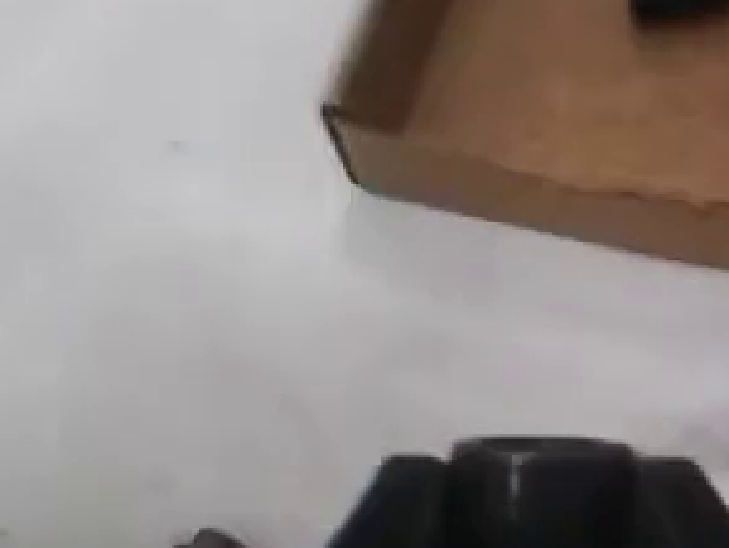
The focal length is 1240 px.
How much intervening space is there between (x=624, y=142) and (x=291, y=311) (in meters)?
0.115

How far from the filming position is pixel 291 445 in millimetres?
354

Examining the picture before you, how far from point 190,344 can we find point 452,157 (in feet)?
0.312

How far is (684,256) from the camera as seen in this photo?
352mm

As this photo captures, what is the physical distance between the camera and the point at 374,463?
0.347 m

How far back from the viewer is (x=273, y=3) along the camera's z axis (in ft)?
1.438

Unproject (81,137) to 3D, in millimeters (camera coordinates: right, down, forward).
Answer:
(-92, -45, 425)

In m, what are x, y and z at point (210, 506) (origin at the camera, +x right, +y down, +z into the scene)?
(-0.041, 0.062, 0.350)

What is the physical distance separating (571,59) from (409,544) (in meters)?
0.323

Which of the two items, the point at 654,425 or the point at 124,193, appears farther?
the point at 124,193

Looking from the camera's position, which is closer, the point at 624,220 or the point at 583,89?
the point at 624,220

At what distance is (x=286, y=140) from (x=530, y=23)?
0.090 m

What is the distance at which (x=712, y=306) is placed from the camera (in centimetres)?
34.8

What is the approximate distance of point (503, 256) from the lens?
371mm

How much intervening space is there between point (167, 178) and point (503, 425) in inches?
5.53

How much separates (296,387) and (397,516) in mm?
261

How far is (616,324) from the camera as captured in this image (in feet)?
1.155

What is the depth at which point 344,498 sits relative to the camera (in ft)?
1.127

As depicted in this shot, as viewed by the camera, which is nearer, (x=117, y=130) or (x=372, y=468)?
(x=372, y=468)

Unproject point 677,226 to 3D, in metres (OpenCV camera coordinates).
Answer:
(0.087, -0.013, 0.340)

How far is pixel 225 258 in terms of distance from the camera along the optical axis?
39.0 cm
